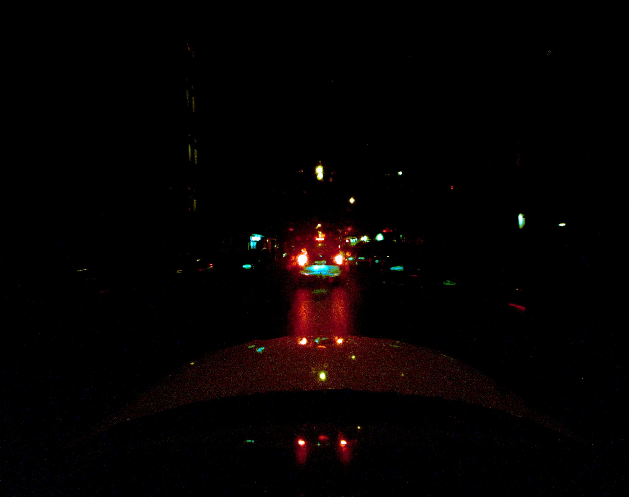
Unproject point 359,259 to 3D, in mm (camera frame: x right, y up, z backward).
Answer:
(2405, -722, -13936)

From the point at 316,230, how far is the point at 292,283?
243cm

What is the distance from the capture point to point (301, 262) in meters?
10.1

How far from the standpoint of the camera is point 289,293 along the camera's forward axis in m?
7.85

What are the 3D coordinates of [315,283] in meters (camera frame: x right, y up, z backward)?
(-0.12, -1.49, -9.89)

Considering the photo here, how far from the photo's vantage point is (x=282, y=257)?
29.2 m

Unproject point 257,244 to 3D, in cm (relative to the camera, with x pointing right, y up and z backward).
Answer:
(-783, 36, -3005)

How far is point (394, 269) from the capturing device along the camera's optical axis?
775 cm

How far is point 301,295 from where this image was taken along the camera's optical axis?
760 cm

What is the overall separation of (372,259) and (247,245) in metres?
17.5

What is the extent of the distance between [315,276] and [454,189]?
1709 cm

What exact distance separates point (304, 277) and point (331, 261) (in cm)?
133

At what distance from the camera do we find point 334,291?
8087 millimetres

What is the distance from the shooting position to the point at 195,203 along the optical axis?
16.3 meters

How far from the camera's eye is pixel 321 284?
9772 mm

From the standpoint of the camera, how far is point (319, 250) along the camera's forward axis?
393 inches

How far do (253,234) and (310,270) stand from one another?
1649cm
